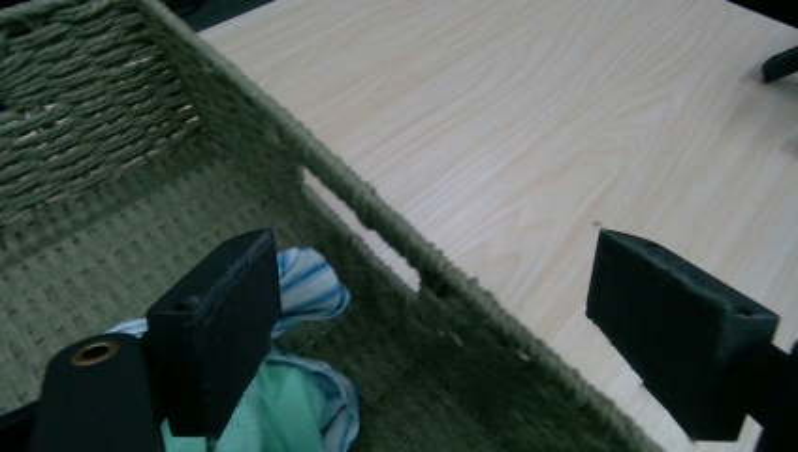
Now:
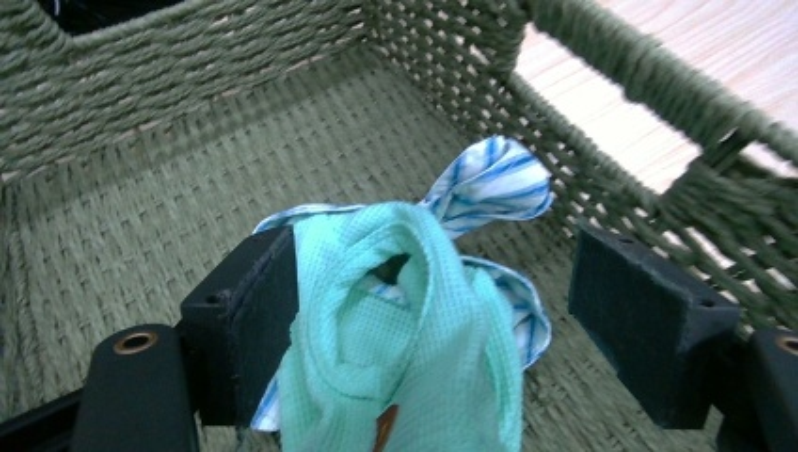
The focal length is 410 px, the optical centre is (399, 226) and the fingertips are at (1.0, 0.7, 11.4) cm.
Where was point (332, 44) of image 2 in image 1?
[167, 138]
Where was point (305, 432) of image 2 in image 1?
out of view
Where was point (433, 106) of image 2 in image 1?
[268, 195]
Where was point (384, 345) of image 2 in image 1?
out of view
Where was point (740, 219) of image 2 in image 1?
[458, 327]
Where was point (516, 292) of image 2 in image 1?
[332, 381]
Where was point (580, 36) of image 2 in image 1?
[322, 176]
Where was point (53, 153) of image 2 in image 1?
out of view
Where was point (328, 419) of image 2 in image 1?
out of view
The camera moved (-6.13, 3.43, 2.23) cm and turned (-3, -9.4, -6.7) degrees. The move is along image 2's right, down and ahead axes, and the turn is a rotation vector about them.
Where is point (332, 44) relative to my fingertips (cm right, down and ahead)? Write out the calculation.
Same point in image 1: (167, 138)
Lens distortion: small
With the camera's turn undone = (167, 138) rotated by (3, 9.4, 6.7) degrees = (258, 101)
Disparity in x = 258 − 332 = -74 px
Pixels from centre = 258 − 399 = -141 px
Depth = (focal length × move right − pixels from centre × move ahead) ÷ disparity = (410 × (-6.13) − (-141) × 2.23) ÷ (-74) = (-2513.3 − (-314.43)) ÷ (-74) = -2198.87 ÷ (-74) = 29.7 cm
Right of the camera = (x − centre x) × depth ÷ focal length = (332 − 399) × 29.7 ÷ 410 = -4.9 cm
Down from the camera = (y − centre y) × depth ÷ focal length = (44 − 226) × 29.7 ÷ 410 = -13.2 cm
Offset = (right, down, depth) − fingertips = (-4.9, -13.2, 29.7) − (1.0, 0.7, 11.4) = (-5.9, -13.9, 18.3) cm
Between the fingers? no
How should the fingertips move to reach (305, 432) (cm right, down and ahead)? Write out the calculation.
Same point in image 1: out of view, so can't triangulate
Estimated depth ≈ 16.0 cm
Right of the camera = (x − centre x) × depth ÷ focal length = (305 − 399) × 16.0 ÷ 410 = -3.7 cm
Down from the camera = (y − centre y) × depth ÷ focal length = (432 − 226) × 16.0 ÷ 410 = 8.0 cm
Offset = (right, down, depth) − fingertips = (-3.7, 8.0, 16.0) − (1.0, 0.7, 11.4) = (-4.7, 7.3, 4.6) cm
Between the fingers? no
